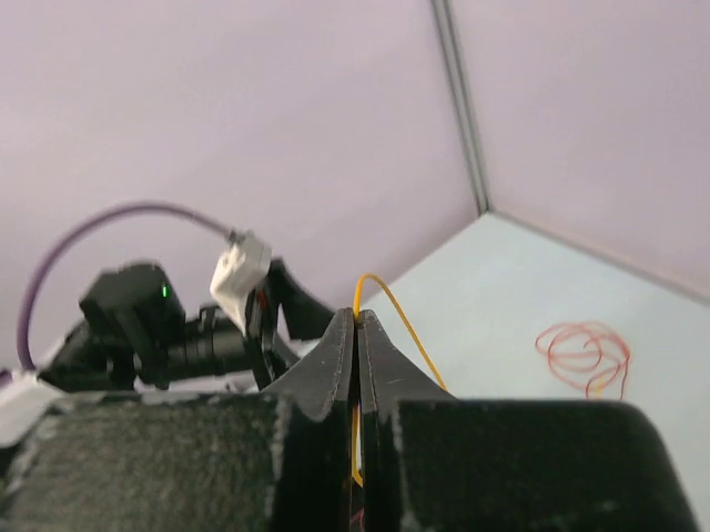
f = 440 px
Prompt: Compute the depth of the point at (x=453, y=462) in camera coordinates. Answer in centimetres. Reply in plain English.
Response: The range from the camera to the point at (x=453, y=462) is 3.1 cm.

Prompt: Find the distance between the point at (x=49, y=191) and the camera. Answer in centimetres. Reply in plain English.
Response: The point at (x=49, y=191) is at a depth of 62.8 cm.

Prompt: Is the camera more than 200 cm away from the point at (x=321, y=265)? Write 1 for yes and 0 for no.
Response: 0

